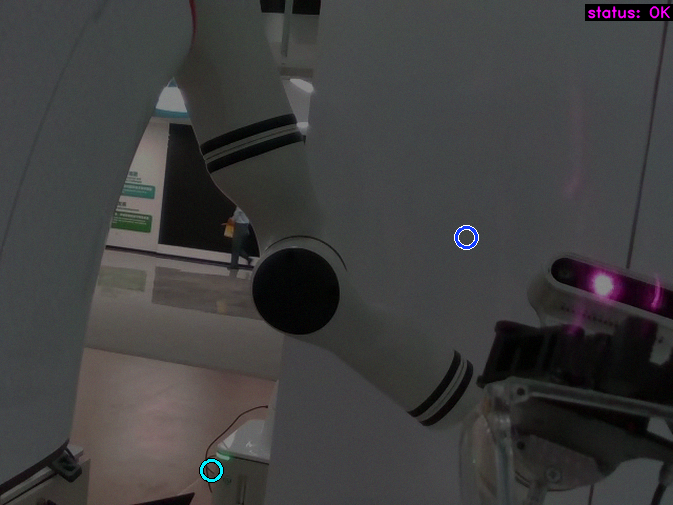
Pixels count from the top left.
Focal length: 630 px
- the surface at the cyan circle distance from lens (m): 2.1
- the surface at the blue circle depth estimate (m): 0.7
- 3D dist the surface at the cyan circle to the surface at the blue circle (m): 1.7
